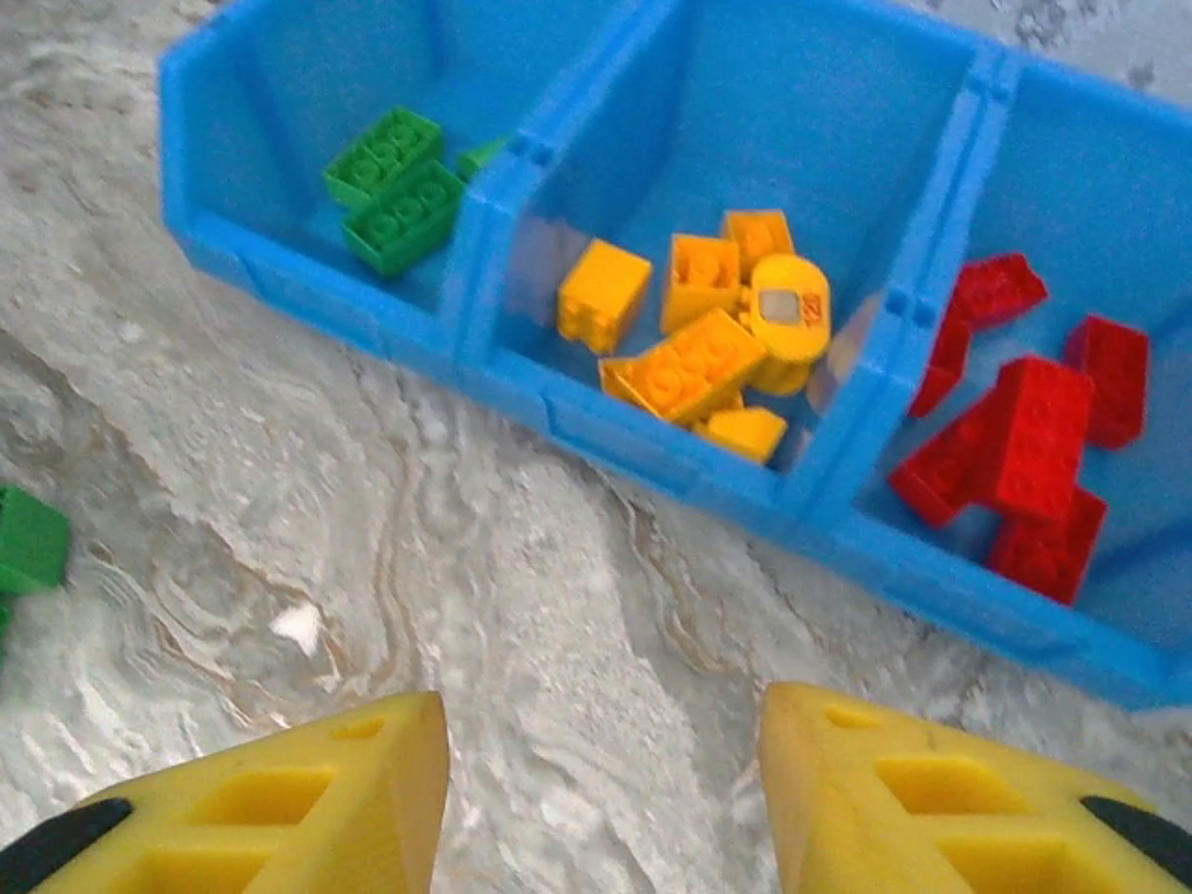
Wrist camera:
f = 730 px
1. Sweeping across the picture rightward, which of the green brick seen at (34, 531) or the green lego seen at (392, 233) gets touched first?
(A) the green lego (B) the green brick
B
2. A person stands in front of the camera, facing it. Which of their hands, right or left, is farther from the green brick seen at (34, 531)?
(A) left (B) right
A
3. Which way, right or left, is the correct direction to pan the camera to centre the green lego seen at (392, 233)?
(A) right (B) left
B
